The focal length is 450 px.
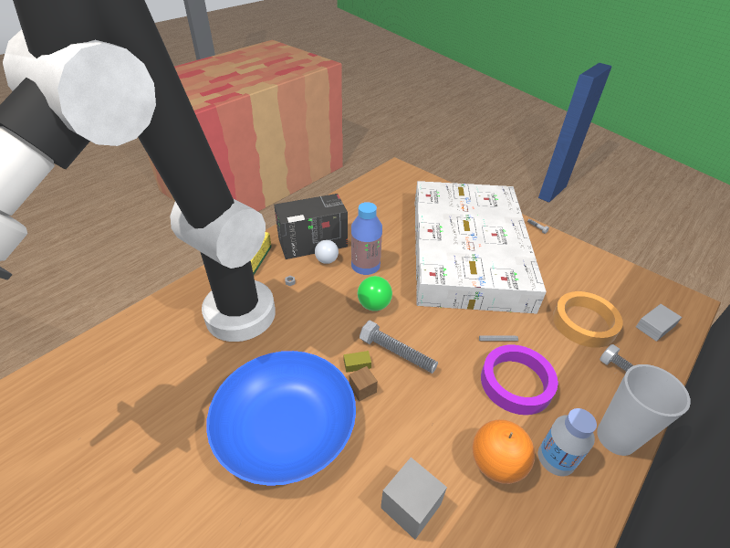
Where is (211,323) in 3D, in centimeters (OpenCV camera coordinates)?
(-23.0, 7.4, 67.5)

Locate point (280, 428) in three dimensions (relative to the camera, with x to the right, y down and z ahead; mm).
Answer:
(-109, 200, 585)

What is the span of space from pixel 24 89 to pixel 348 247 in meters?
0.562

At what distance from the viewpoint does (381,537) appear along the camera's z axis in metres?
0.499

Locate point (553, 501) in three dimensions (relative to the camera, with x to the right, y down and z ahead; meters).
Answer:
(0.221, 0.267, 0.530)

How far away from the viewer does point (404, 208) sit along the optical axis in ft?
3.148

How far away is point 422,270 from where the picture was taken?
740mm

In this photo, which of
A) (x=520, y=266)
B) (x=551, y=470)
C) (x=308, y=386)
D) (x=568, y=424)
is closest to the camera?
(x=568, y=424)

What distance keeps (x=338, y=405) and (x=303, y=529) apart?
14.9cm

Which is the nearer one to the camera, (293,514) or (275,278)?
(293,514)

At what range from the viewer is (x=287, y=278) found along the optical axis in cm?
78.6

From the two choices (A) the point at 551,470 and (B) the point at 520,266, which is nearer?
(A) the point at 551,470

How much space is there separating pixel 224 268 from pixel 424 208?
0.415m

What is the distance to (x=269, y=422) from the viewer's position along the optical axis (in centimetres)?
59.2

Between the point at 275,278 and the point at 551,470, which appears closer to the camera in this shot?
the point at 551,470

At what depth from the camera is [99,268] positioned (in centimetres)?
189.0

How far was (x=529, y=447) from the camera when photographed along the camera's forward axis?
1.697 ft

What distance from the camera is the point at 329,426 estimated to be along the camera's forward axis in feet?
1.919

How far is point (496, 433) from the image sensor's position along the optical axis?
0.523m

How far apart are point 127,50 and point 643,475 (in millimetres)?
717

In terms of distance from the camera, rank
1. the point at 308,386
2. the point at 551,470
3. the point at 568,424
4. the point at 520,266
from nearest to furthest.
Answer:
the point at 568,424
the point at 551,470
the point at 308,386
the point at 520,266

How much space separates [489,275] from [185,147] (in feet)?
1.604

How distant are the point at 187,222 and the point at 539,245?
64.3cm
